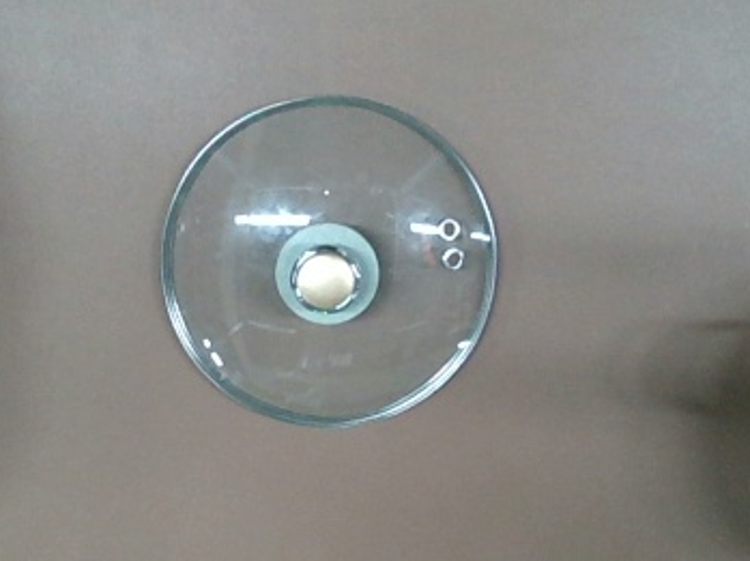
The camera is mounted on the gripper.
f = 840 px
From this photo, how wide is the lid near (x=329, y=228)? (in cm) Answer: 23.9 centimeters
